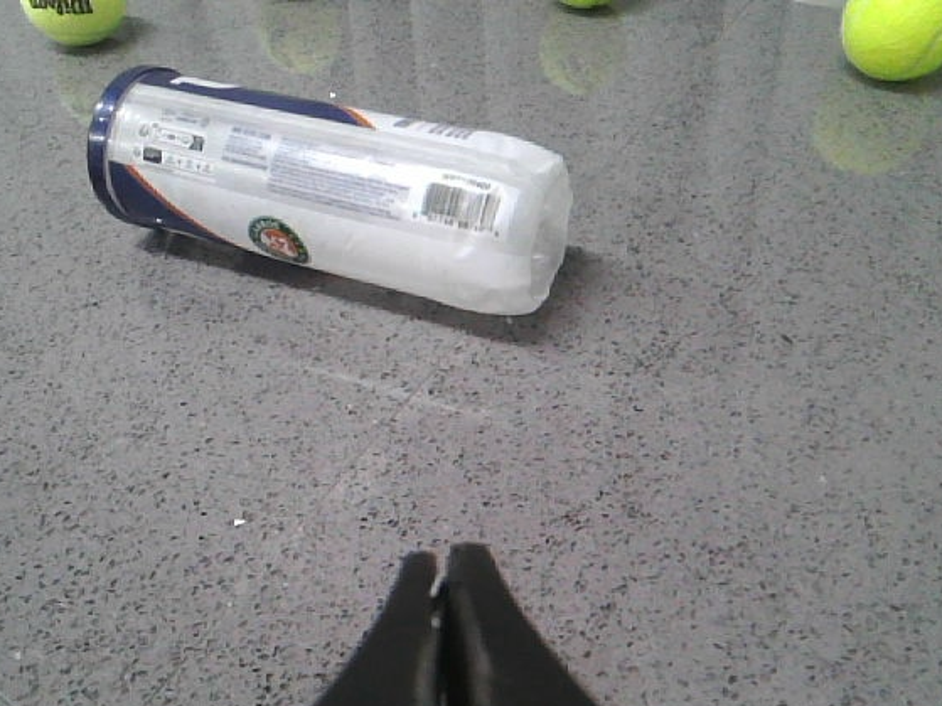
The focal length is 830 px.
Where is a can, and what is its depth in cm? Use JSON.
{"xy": [440, 211], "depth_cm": 33.0}
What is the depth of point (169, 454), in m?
0.323
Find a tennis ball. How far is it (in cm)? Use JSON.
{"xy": [897, 41], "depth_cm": 47.3}
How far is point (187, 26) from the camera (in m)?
0.603
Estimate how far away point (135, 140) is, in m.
0.373
